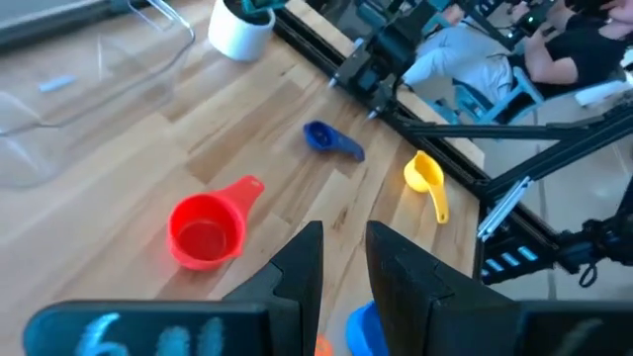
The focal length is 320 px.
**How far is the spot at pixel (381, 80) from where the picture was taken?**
Maybe 25.6 inches.

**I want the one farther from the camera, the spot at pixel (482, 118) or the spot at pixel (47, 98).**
The spot at pixel (482, 118) is further.

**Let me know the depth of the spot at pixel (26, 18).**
I'd estimate 15.6 inches.

